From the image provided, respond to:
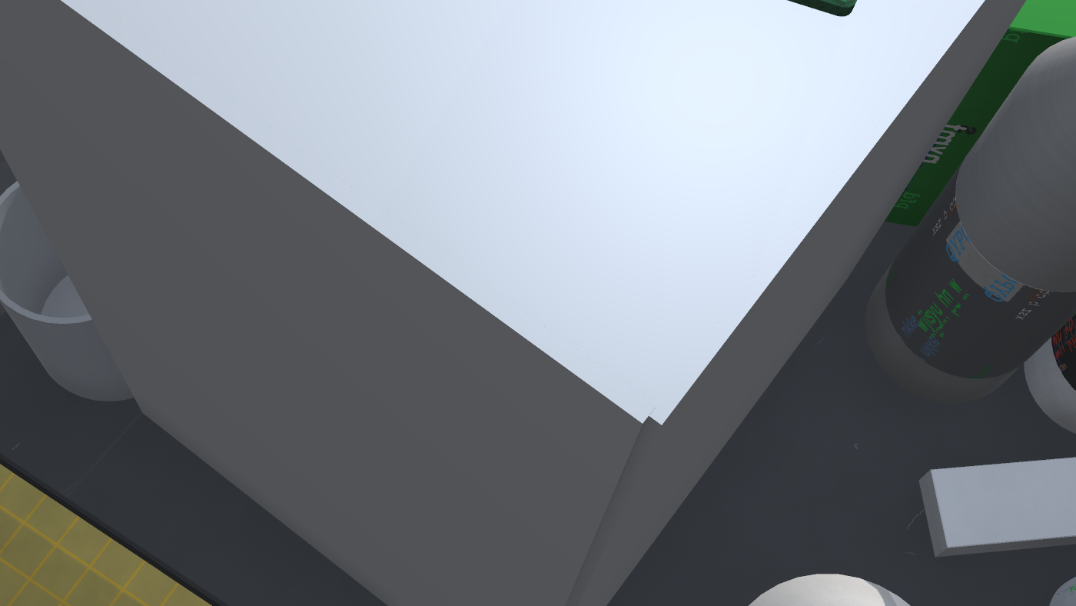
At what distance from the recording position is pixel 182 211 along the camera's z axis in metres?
0.43

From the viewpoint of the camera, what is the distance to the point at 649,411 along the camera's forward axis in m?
0.33

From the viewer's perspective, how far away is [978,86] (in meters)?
0.72

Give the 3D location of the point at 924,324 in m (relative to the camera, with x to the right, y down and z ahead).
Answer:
(0.198, 0.011, 0.762)

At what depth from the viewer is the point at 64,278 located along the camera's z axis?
2.658ft

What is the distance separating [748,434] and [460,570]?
0.28 metres

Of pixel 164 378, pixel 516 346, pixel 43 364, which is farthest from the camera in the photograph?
pixel 43 364

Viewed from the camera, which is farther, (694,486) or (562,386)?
(694,486)

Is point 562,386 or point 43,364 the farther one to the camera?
point 43,364

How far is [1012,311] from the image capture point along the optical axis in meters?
0.70

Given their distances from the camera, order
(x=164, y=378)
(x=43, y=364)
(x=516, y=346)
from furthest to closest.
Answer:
(x=43, y=364), (x=164, y=378), (x=516, y=346)

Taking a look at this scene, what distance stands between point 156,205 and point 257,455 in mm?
239

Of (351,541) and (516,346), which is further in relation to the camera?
(351,541)

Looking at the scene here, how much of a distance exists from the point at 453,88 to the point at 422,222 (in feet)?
0.12

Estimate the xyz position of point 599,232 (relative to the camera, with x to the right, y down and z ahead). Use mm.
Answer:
(14, -16, 345)

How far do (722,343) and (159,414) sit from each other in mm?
483

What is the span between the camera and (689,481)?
68.5 cm

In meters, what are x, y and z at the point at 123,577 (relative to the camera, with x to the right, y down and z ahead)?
(-0.448, 0.296, 1.608)

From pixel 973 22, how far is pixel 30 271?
53.7cm

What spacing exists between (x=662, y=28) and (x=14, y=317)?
17.53 inches

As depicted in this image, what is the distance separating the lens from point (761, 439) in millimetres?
806

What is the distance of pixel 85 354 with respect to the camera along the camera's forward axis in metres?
0.73

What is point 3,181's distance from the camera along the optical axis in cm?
83.4
